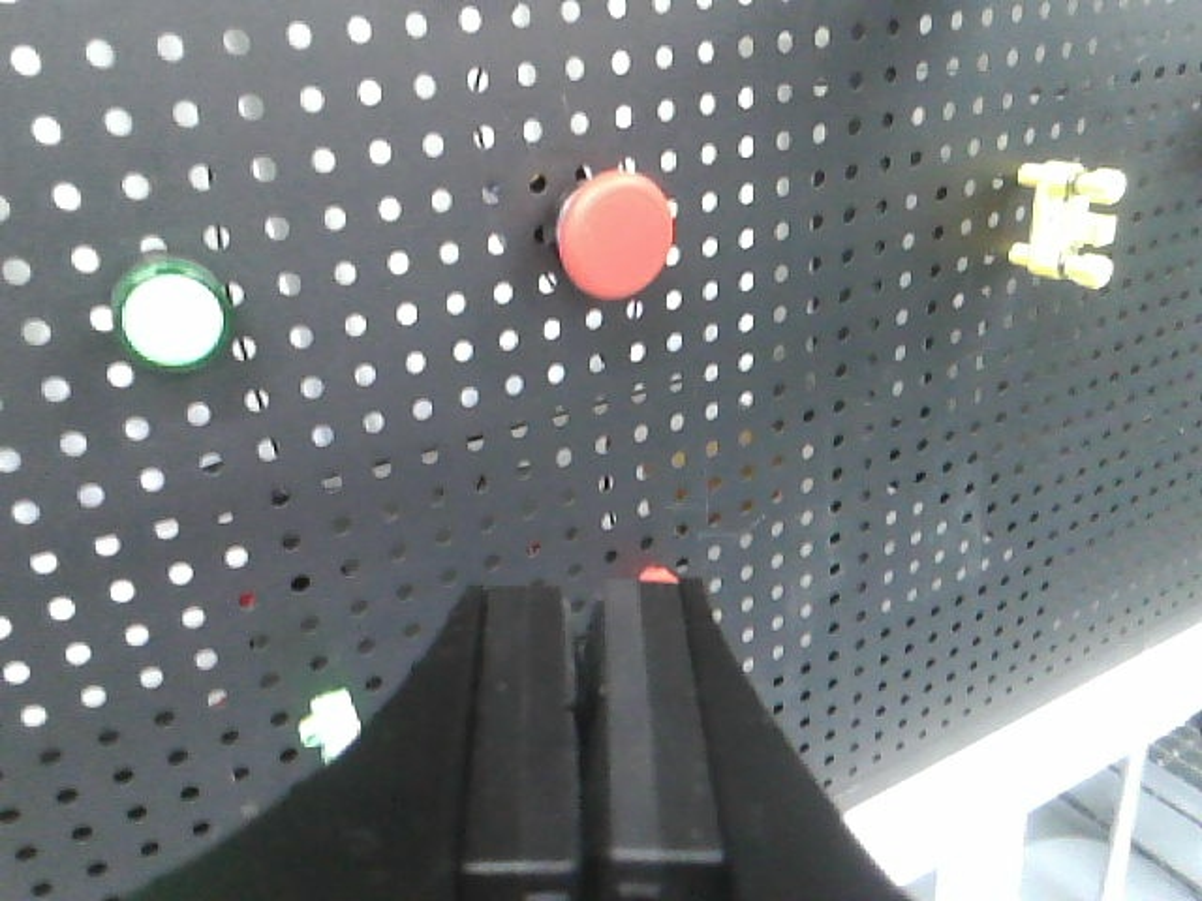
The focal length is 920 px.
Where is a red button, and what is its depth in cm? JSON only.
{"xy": [615, 220], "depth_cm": 27.5}
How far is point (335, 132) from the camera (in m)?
0.257
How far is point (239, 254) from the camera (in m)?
0.255
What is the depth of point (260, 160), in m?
0.251
